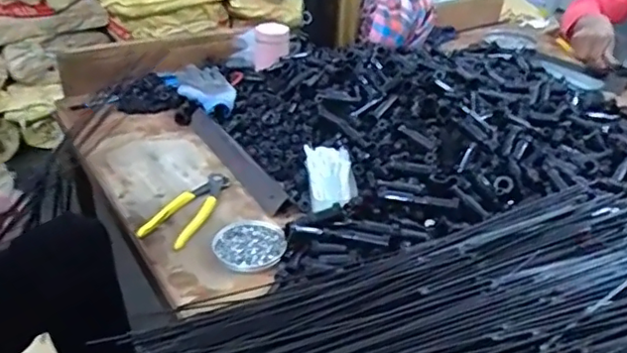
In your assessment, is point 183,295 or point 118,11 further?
point 118,11

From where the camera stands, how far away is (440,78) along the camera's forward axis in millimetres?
955

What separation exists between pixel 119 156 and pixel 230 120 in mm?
190

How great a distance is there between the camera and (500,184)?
783 mm

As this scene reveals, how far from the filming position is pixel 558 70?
3.757 ft

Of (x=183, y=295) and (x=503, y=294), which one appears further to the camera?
(x=183, y=295)

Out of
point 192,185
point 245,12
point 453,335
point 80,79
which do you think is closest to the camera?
point 453,335

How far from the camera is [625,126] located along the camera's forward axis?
1.009m

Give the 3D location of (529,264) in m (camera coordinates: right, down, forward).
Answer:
(0.229, 0.093, 0.624)

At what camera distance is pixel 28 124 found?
2066 millimetres

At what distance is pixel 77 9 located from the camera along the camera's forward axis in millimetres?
2136

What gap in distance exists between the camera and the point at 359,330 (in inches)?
21.80

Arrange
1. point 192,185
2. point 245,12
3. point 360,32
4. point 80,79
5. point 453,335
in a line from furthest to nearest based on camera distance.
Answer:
point 245,12 → point 360,32 → point 80,79 → point 192,185 → point 453,335

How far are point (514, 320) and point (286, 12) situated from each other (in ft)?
6.231

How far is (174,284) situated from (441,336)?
317mm

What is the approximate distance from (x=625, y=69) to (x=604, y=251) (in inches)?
30.16

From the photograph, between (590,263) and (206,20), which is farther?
(206,20)

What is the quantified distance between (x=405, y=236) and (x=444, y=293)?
0.479 feet

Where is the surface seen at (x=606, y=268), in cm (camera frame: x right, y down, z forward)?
(30.4, 9.5, 61.0)

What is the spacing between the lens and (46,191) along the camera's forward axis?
2.366 feet

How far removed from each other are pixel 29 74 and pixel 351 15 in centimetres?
138.4

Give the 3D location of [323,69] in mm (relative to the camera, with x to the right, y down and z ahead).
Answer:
(18, -183, 1009)

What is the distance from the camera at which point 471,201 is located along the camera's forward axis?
2.476 ft
